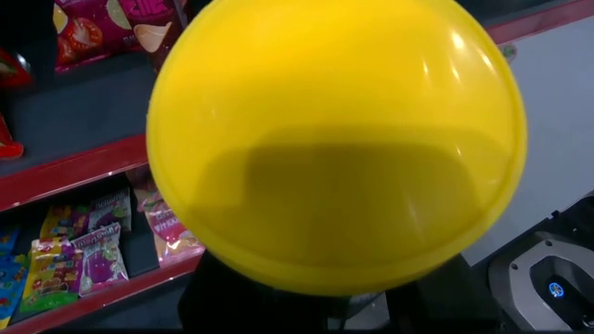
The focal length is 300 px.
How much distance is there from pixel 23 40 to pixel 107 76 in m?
0.190

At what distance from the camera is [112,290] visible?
2.193 feet

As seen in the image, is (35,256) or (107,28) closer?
(107,28)

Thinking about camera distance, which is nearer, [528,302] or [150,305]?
[528,302]

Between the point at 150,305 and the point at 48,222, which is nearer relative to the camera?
the point at 48,222

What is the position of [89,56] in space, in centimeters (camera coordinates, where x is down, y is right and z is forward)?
(-17.4, -31.8, 46.5)

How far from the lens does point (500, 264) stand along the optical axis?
364 millimetres

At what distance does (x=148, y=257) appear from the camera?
705 mm

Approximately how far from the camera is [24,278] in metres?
0.679

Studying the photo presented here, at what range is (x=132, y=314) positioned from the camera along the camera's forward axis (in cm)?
95.1

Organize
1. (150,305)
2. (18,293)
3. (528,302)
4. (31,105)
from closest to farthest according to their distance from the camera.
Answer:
(528,302), (31,105), (18,293), (150,305)

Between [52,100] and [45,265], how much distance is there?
0.465m

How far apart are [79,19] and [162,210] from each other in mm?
431

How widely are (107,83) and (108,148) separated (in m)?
0.134

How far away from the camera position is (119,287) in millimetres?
668

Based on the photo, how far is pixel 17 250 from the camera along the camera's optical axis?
0.717 meters

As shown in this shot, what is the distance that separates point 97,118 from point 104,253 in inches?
16.53

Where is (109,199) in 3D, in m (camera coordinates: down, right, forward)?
(0.077, -0.484, 0.786)

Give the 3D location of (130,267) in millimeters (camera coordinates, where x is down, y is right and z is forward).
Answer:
(225, -379, 692)

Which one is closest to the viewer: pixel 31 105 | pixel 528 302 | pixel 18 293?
pixel 528 302

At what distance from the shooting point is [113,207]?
2.523 ft

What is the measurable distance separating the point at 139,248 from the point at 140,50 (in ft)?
1.507

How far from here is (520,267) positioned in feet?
1.178
